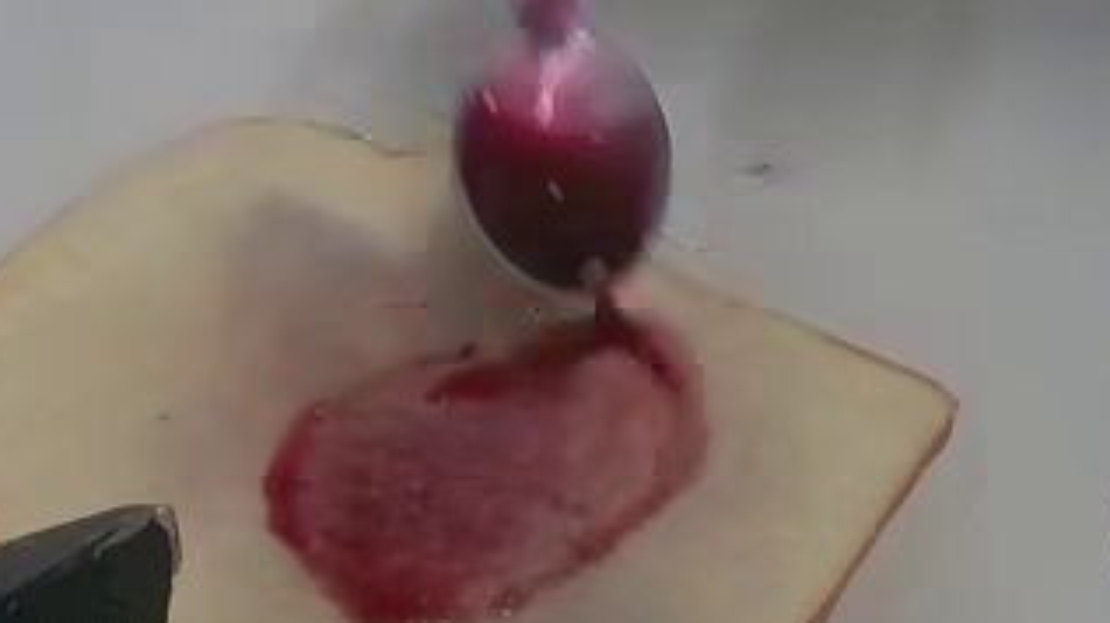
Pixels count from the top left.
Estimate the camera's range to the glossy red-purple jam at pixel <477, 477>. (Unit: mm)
194mm

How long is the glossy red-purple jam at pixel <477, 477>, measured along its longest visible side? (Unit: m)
0.064m

